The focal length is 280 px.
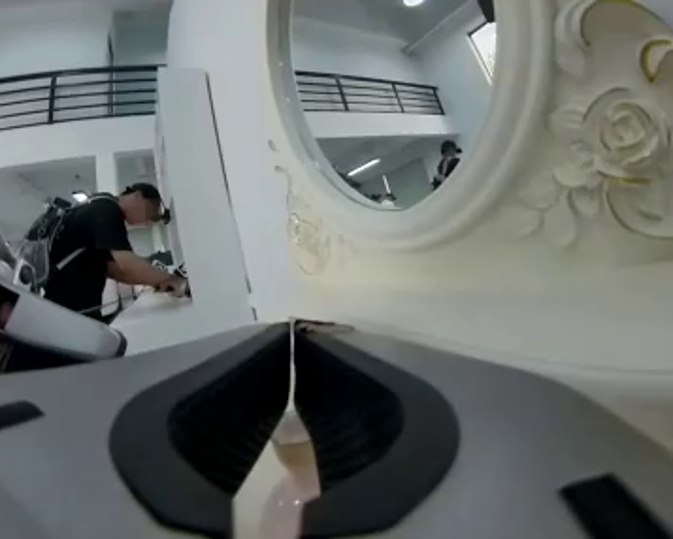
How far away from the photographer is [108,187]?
2.478 m

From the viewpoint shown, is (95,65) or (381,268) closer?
(381,268)

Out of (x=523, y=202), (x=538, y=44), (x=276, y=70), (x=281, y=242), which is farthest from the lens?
(x=281, y=242)

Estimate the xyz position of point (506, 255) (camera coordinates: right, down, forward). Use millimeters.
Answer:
(165, -7, 268)

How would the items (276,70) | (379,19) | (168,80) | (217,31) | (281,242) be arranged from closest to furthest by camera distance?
(379,19)
(276,70)
(281,242)
(217,31)
(168,80)

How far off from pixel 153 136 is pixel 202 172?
8.189 feet

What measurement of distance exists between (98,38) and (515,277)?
5.225 metres

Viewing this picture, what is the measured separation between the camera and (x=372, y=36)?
0.314 metres

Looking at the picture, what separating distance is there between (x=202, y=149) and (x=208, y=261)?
511 mm

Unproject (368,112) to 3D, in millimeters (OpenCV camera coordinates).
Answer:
(54, -227, 377)

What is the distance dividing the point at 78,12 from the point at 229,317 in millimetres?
5233

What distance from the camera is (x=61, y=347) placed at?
13.6cm

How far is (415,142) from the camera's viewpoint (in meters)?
0.331

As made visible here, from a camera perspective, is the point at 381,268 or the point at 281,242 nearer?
the point at 381,268

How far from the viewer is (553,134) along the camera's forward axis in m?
0.190

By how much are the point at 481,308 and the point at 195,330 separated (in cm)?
111.6

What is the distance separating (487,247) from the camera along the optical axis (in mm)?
282

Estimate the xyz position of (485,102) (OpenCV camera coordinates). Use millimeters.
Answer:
(153, -152, 235)

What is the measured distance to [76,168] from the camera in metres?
2.499

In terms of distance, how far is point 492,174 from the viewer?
0.241m

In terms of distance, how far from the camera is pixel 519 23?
0.530ft

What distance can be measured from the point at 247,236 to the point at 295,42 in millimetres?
774

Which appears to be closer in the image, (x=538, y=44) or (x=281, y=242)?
(x=538, y=44)
